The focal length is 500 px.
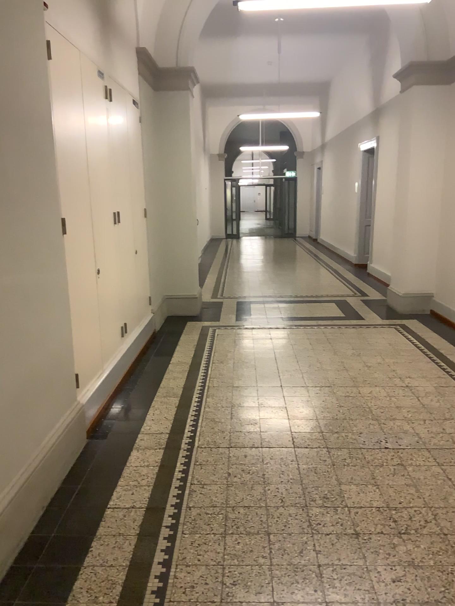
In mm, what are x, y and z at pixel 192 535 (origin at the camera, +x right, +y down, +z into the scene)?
(-159, 1100, 2320)

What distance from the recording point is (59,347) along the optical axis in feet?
9.39

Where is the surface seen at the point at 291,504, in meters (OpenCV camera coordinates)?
(0.33, 1.05, 2.54)

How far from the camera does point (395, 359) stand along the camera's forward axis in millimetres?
4660

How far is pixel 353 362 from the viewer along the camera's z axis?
4617 mm

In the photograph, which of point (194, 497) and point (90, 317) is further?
point (90, 317)

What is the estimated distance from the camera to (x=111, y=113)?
4199mm

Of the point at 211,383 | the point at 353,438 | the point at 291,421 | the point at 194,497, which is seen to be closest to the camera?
the point at 194,497

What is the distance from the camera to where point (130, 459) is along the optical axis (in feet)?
9.82

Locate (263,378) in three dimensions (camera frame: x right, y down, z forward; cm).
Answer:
(31, 70, 427)

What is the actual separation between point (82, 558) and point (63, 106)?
250 cm

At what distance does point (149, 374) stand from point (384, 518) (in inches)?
100

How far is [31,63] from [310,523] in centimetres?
261

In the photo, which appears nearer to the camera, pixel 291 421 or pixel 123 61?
pixel 291 421

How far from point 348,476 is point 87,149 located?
8.89 feet

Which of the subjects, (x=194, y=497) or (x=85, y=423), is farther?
(x=85, y=423)

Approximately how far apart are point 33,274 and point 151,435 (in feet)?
4.49

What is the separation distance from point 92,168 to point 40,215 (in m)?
1.16

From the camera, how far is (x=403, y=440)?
315 centimetres

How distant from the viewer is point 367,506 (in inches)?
98.3

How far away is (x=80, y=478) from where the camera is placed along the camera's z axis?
2781 mm

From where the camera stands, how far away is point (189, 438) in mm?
3260

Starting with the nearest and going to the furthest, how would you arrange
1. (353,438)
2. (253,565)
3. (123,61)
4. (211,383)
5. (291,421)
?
(253,565) → (353,438) → (291,421) → (211,383) → (123,61)
